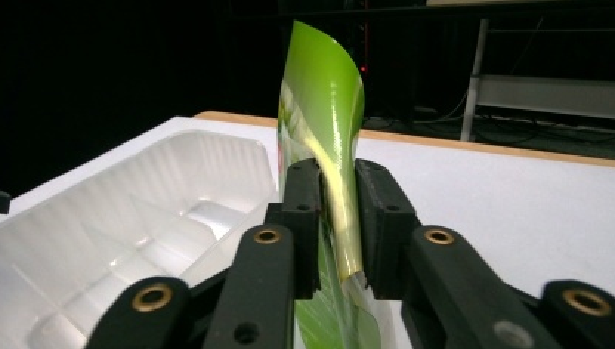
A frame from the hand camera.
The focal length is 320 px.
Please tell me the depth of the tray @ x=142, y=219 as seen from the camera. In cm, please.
Around 33.6 centimetres
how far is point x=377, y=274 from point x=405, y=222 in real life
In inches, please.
Around 0.6 inches
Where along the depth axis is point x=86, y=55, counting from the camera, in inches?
Around 40.1 inches
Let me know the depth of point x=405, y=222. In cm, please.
Around 7.6 centimetres
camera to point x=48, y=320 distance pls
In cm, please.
Around 27.1 centimetres
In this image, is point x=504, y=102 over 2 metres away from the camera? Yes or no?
No
